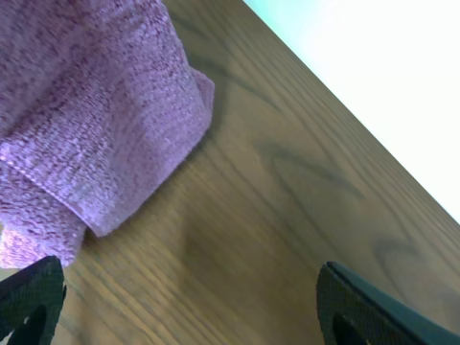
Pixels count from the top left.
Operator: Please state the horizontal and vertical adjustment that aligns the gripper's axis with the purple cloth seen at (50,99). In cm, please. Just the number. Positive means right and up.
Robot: (-5.0, 4.8)
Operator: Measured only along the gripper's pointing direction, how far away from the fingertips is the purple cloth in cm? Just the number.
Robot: 4.1
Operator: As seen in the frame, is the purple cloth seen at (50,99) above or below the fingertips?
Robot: above
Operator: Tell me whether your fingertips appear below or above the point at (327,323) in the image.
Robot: above
